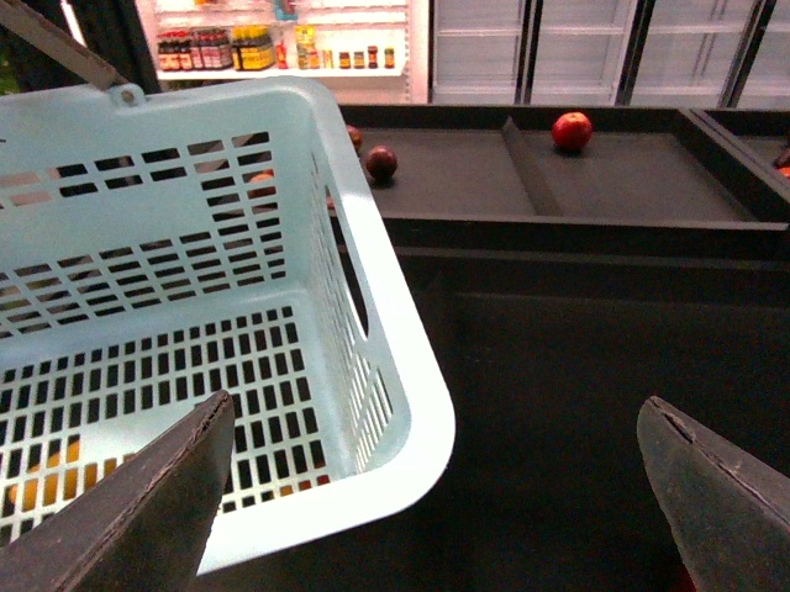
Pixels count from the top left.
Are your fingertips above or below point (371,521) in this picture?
above
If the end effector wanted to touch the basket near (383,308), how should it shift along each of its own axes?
left 0.6 in, down 1.9 in, forward 4.8 in
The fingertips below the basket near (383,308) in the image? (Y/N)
Y
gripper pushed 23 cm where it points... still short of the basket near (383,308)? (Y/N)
N
